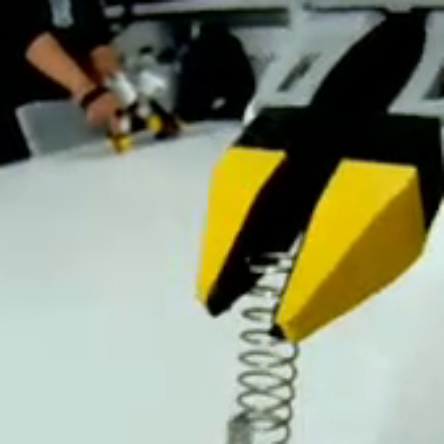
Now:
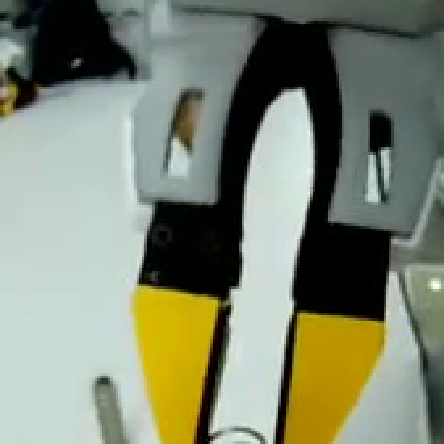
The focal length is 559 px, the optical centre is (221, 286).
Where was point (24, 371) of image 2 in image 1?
[149, 396]
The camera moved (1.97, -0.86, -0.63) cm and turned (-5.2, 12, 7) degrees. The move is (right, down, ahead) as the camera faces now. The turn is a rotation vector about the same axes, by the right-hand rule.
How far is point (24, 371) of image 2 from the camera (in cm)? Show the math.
Match in image 1: (149, 396)
Lens distortion: too large to triangulate
Estimated depth: about 41.7 cm
